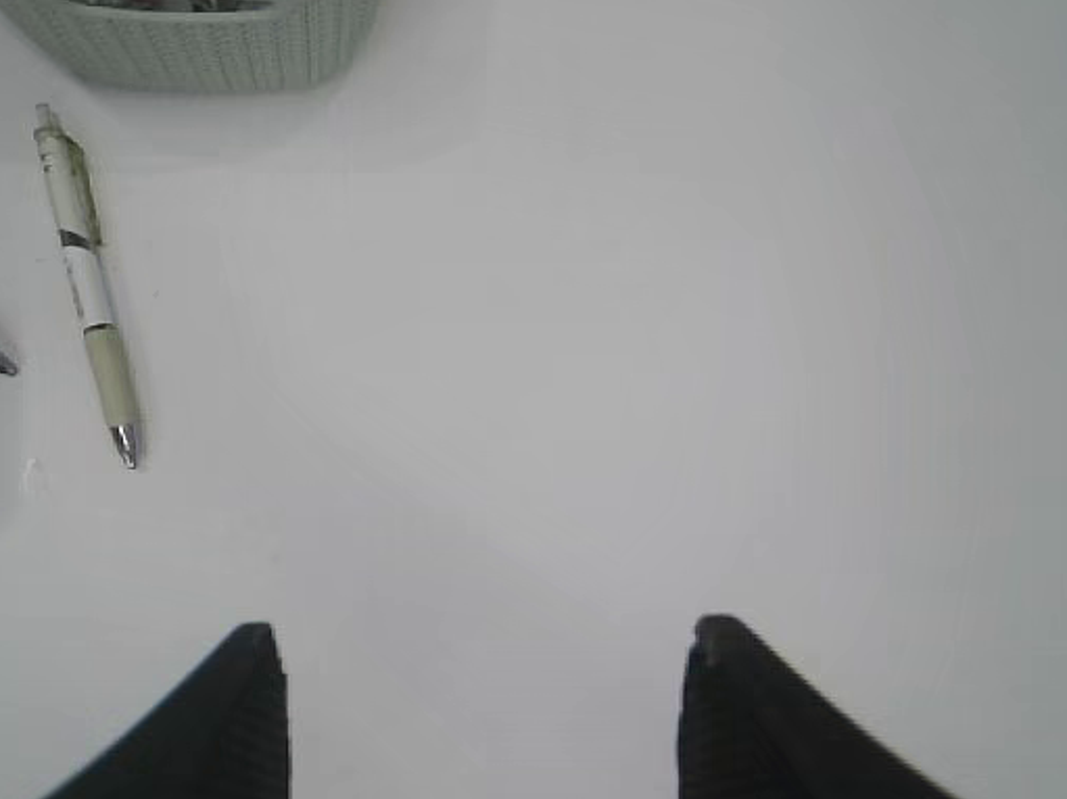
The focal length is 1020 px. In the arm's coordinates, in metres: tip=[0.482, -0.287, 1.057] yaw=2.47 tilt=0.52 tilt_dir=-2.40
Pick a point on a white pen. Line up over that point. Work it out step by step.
White pen: pixel (61, 155)
Spot straight below the gripper: (404, 558)
Offset right in the picture: about -0.134 m
Offset up in the picture: about 0.157 m
Picture right, in the arm's axes = (cos(yaw), sin(yaw)) = (cos(2.47), sin(2.47)) = (-0.783, 0.622)
Picture up, in the arm's axes = (-sin(yaw), cos(yaw)) = (-0.622, -0.783)
Move = offset right * picture right + offset up * picture up = -0.134 * (-0.783, 0.622) + 0.157 * (-0.622, -0.783) = (0.007, -0.206) m
New position = tip + move = (0.482, -0.287) + (0.007, -0.206) = (0.489, -0.493) m
Length of the move = sqrt(0.007^2 + (-0.206)^2) = 0.206 m
Lined up before the move (within 0.02 m)? 0.206 >= 0.02, so no
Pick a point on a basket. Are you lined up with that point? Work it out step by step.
Basket: pixel (303, 34)
Spot straight below the gripper: (404, 558)
Offset right in the picture: about -0.038 m
Offset up in the picture: about 0.188 m
Picture right, in the arm's axes = (cos(yaw), sin(yaw)) = (cos(2.47), sin(2.47)) = (-0.783, 0.622)
Picture up, in the arm's axes = (-sin(yaw), cos(yaw)) = (-0.622, -0.783)
Move = offset right * picture right + offset up * picture up = -0.038 * (-0.783, 0.622) + 0.188 * (-0.622, -0.783) = (-0.087, -0.171) m
New position = tip + move = (0.482, -0.287) + (-0.087, -0.171) = (0.395, -0.458) m
Length of the move = sqrt((-0.087)^2 + (-0.171)^2) = 0.192 m
Lined up (within 0.02 m)? 0.192 >= 0.02, so no
